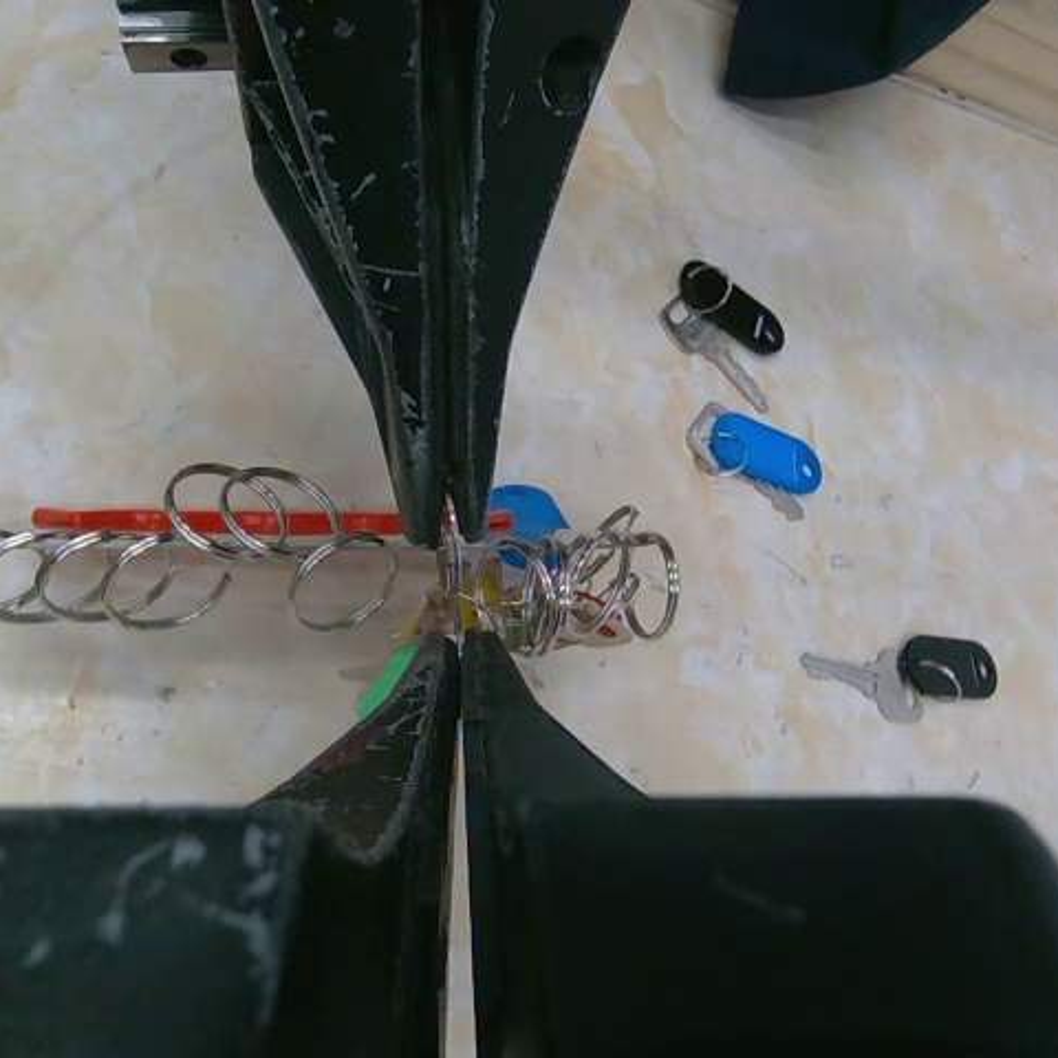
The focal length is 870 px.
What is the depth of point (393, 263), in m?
0.116
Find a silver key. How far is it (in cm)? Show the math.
Pixel: (693, 331)
Endpoints: (663, 308), (766, 397)
Size in pixels = √((766 - 663)² + (397 - 308)²) = 136 px
Physical size ≈ 5.1 cm
Depth = focal length × physical size / size in pixels = 870 × 5.1 / 136 = 32.6 cm
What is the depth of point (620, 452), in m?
0.287
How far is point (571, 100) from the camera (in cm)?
10.7
